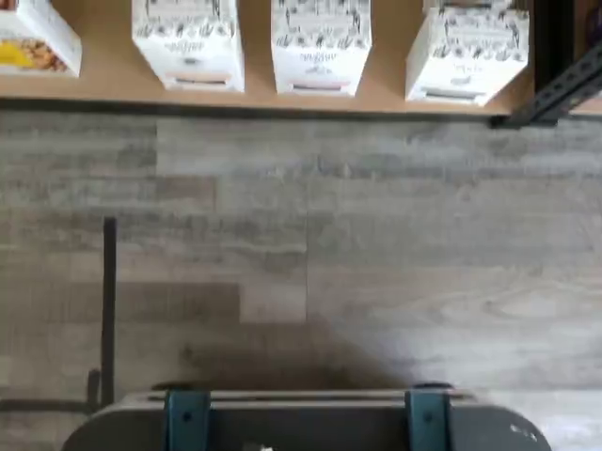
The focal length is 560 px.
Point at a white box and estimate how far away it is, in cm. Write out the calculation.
Position in the image: (321, 37)
Endpoints: (272, 47), (371, 47)
Size in the image = 371 - 272 = 99 px
Real size ≈ 12.0 cm
Depth = focal length * real size / size in the image = 560 * 12.0 / 99 = 67.9 cm
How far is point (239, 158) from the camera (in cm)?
93.2
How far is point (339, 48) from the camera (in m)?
0.69
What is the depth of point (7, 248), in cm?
91.4
